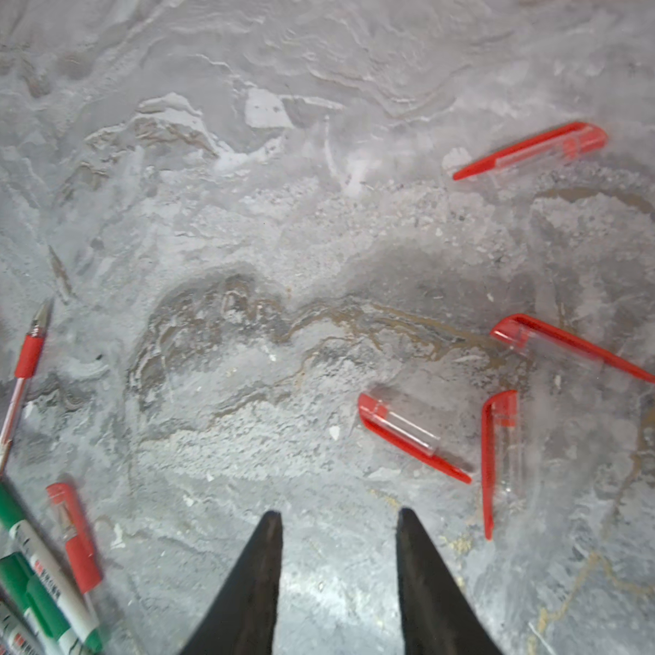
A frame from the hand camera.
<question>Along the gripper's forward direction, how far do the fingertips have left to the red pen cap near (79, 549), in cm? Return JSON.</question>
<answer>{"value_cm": 7.7}</answer>
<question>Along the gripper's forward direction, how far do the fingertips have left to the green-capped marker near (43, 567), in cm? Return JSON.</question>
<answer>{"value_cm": 7.8}</answer>
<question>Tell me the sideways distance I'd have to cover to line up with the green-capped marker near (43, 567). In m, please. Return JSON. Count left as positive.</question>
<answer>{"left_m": 0.189}</answer>
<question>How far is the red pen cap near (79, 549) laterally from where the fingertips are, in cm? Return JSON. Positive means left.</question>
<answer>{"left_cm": 16.0}</answer>
